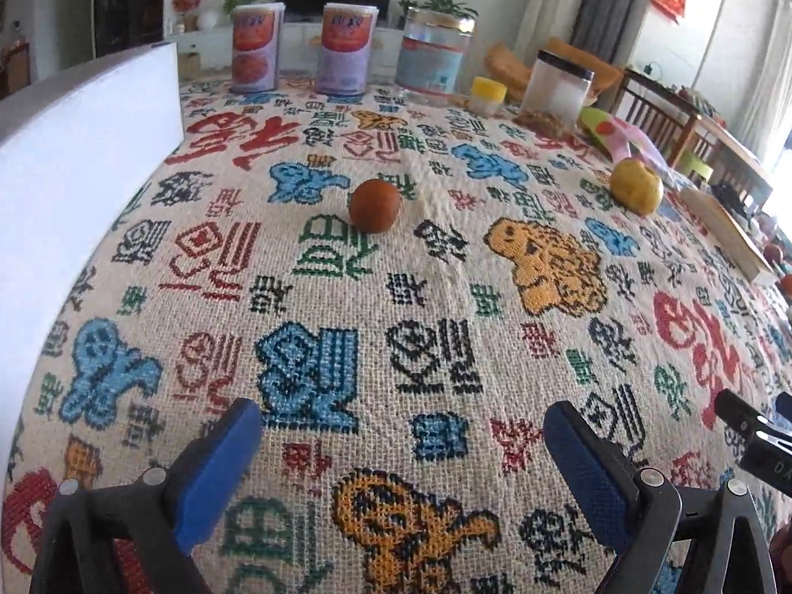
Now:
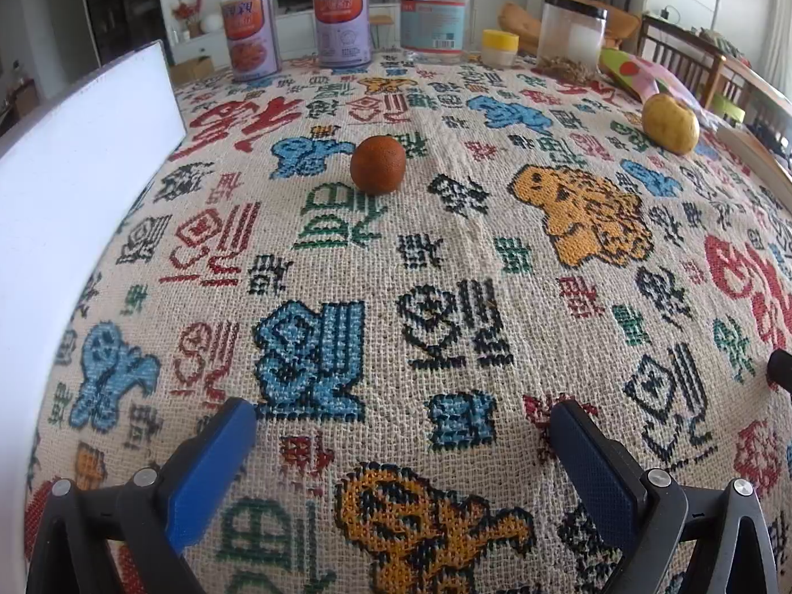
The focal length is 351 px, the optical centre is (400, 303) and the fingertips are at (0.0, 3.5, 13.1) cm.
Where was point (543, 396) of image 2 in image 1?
[506, 421]
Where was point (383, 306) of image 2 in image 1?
[374, 336]
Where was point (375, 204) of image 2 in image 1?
[366, 241]
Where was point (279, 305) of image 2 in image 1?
[280, 325]
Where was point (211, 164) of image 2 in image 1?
[210, 175]
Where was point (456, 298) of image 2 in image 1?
[436, 334]
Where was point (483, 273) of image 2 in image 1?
[460, 314]
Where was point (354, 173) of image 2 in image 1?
[353, 211]
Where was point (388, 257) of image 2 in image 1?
[379, 292]
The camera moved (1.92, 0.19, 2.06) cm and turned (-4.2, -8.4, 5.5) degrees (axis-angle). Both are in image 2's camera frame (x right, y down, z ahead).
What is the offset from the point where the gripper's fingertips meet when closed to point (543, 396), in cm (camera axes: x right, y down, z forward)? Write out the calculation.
Same point in image 1: (506, 421)
Lens distortion: small
With the camera's turn undone = (506, 421) rotated by (4.2, 8.4, -5.5) degrees = (572, 386)
Disparity in x = 572 − 543 = 29 px
Pixels from centre = 572 − 400 = 172 px
Depth = (focal length × move right − pixels from centre × move ahead) ÷ disparity = (351 × 1.92 − 172 × 2.06) ÷ 29 = (673.92 − 354.32) ÷ 29 = 319.6 ÷ 29 = 11.0 cm
Right of the camera ≈ 4.9 cm
Down from the camera ≈ 3.2 cm
From the fingertips = (right, down, depth) − fingertips = (4.9, 3.2, 11.0) − (0.0, 3.5, 13.1) = (4.9, -0.3, -2.1) cm
Between the fingers? maybe
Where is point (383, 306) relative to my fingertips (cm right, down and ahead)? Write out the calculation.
Same point in image 1: (374, 336)
Lens distortion: small
With the camera's turn undone = (374, 336) rotated by (4.2, 8.4, -5.5) degrees = (428, 310)
Disparity in x = 428 − 383 = 45 px
Pixels from centre = 428 − 400 = 28 px
Depth = (focal length × move right − pixels from centre × move ahead) ÷ disparity = (351 × 1.92 − 28 × 2.06) ÷ 45 = (673.92 − 57.68) ÷ 45 = 616.24 ÷ 45 = 13.7 cm
Right of the camera = (x − centre x) × depth ÷ focal length = (383 − 400) × 13.7 ÷ 351 = -0.7 cm
Down from the camera = (y − centre y) × depth ÷ focal length = (306 − 303) × 13.7 ÷ 351 = 0.1 cm
From the fingertips = (right, down, depth) − fingertips = (-0.7, 0.1, 13.7) − (0.0, 3.5, 13.1) = (-0.7, -3.4, 0.6) cm
Between the fingers? no
